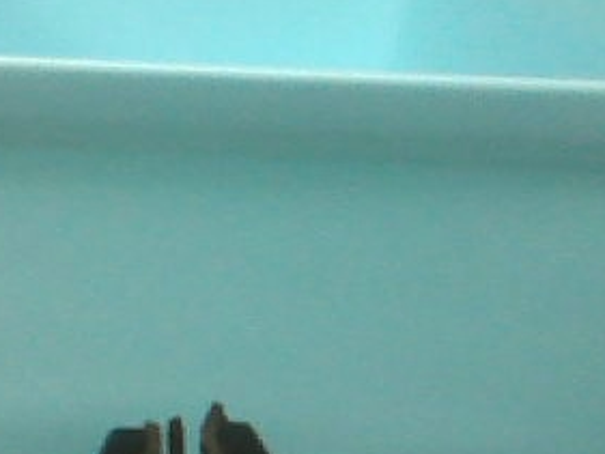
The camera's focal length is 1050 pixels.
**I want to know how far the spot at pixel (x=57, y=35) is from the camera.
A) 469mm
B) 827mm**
A

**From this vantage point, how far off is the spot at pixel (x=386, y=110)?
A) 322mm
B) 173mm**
B

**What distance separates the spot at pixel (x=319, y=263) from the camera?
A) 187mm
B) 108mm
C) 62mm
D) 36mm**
A

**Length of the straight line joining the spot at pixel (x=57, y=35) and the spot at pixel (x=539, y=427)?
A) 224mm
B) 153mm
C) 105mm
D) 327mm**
D

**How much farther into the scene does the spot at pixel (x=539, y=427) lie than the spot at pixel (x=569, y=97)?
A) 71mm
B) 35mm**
B

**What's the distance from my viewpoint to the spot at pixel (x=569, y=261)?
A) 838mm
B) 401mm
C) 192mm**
C

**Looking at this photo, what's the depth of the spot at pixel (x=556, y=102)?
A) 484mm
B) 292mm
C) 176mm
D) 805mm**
C

